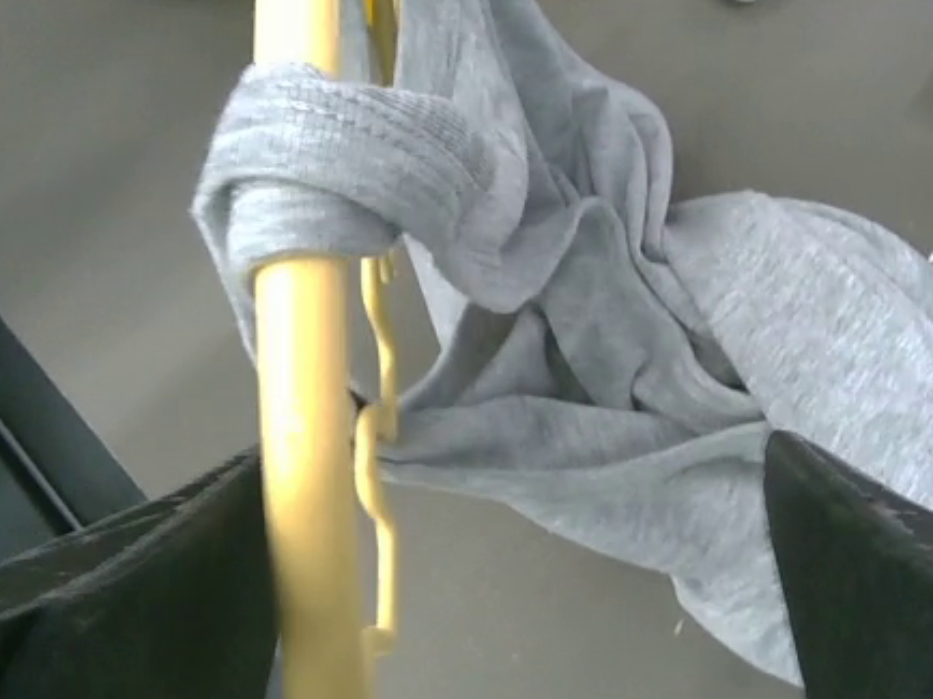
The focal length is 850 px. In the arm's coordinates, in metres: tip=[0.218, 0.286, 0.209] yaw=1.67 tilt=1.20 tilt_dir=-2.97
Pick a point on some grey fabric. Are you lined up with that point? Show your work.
Grey fabric: at (630, 334)
Spot straight below the gripper: (607, 530)
Error right in the picture ≈ 0.010 m
Error up in the picture ≈ 0.062 m
Picture right, in the arm's axes = (cos(yaw), sin(yaw)) = (cos(1.67), sin(1.67)) = (-0.099, 0.995)
Picture up, in the arm's axes = (-sin(yaw), cos(yaw)) = (-0.995, -0.099)
Move = error right × picture right + error up × picture up = 0.010 × (-0.099, 0.995) + 0.062 × (-0.995, -0.099) = (-0.063, 0.004) m
New position = tip + move = (0.218, 0.286) + (-0.063, 0.004) = (0.155, 0.290) m
Length of the move = √((-0.063)² + 0.004²) = 0.063 m
Lined up (within 0.02 m)? 0.063 ≥ 0.02, so no
